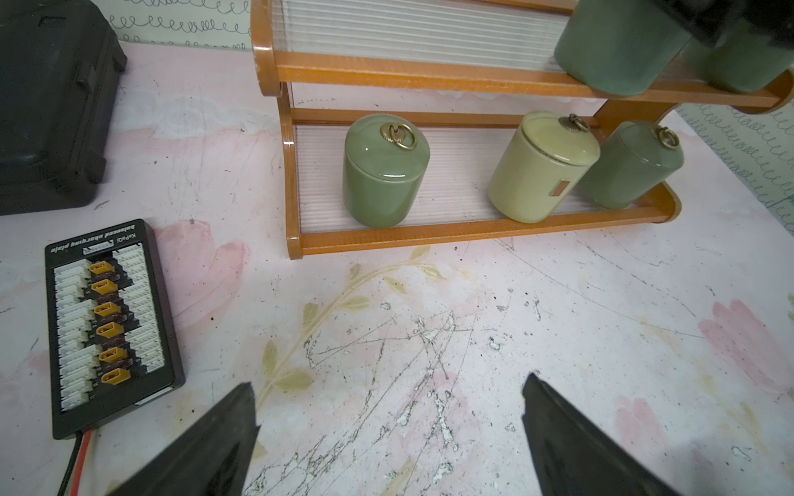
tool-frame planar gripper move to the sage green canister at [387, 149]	left: 0.1 inches; up: 1.9 inches
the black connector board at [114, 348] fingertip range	8.8 inches
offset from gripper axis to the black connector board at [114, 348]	left: 7.8 inches; down: 2.6 inches
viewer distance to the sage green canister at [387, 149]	8.8 inches
